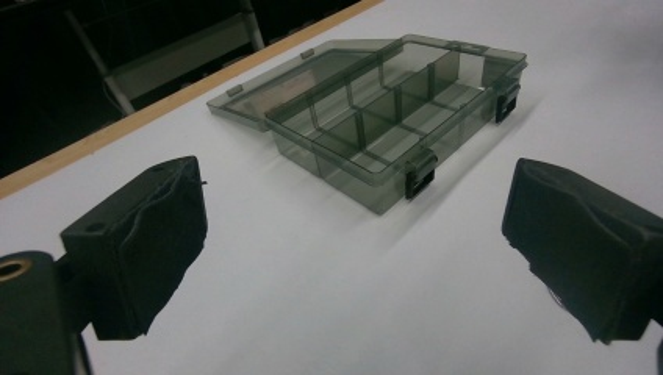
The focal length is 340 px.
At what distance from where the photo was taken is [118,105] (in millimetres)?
1513

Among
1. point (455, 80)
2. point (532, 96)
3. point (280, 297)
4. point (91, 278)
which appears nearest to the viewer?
point (91, 278)

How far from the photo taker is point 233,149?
33.7 cm

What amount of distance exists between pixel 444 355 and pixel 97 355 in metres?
0.194

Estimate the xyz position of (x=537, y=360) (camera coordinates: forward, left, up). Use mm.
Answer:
(158, -96, -81)

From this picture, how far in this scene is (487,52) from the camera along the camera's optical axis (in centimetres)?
31.4

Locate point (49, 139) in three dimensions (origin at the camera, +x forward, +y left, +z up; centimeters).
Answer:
(135.3, 113.6, 19.3)

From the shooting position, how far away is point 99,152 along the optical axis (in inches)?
14.93

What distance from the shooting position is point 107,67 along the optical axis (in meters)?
1.430

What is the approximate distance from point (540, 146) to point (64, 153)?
50.1 centimetres

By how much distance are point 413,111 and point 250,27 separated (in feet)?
5.863

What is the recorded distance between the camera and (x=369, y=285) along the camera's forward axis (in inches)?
7.95

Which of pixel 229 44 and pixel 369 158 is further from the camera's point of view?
pixel 229 44

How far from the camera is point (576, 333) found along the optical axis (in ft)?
0.537

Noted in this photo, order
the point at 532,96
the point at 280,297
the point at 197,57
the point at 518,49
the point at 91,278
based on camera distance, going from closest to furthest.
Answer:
the point at 91,278 < the point at 280,297 < the point at 532,96 < the point at 518,49 < the point at 197,57

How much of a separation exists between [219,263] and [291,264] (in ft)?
0.170

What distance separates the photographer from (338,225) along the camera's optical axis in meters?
0.241

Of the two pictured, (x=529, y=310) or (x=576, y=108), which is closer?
(x=529, y=310)

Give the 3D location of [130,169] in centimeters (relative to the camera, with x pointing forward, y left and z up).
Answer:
(34.1, 20.3, 1.8)

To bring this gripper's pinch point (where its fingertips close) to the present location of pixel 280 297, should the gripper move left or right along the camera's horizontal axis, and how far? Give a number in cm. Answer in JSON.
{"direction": "left", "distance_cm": 4.1}

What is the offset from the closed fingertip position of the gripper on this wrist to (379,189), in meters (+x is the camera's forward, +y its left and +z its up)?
(0.115, -0.022, 0.001)

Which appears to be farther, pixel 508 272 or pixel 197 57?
pixel 197 57

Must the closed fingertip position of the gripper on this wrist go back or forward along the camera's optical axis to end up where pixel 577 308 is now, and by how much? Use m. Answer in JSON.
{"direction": "back", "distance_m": 0.037}

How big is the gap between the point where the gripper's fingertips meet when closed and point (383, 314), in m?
0.103

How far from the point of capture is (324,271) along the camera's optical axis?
214mm

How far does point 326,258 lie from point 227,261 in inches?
2.71

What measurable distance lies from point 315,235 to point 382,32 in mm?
388
